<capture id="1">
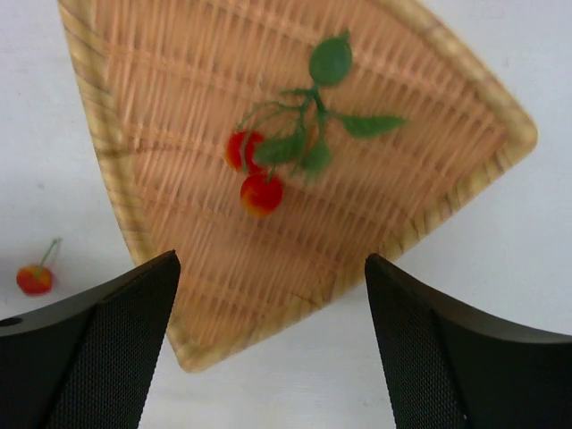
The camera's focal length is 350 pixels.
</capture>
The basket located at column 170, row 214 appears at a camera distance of 212 mm.
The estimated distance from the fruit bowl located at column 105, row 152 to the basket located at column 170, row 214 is 50 mm.
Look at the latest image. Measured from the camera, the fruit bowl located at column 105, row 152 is 186 mm away.
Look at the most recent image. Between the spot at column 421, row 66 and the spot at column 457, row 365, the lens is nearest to the spot at column 457, row 365.
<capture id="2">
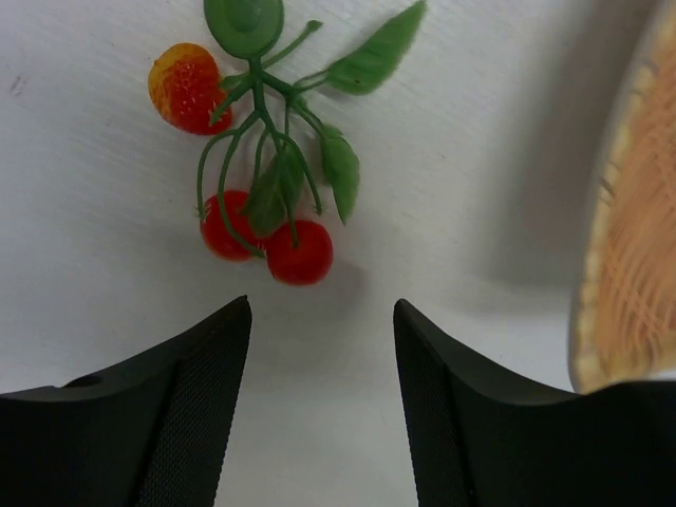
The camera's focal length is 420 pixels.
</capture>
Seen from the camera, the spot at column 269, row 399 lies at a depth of 199 mm.
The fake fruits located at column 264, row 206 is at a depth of 140 mm.
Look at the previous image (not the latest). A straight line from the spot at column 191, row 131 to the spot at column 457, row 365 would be 176 mm long.
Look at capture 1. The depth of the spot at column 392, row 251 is 199 mm.
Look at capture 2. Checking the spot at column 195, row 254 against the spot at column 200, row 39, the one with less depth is the spot at column 200, row 39.
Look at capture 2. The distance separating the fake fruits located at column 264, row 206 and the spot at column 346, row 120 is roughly 40 mm.
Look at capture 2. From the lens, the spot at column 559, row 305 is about 193 mm away.
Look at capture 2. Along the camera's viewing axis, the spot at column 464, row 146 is 147 mm out.
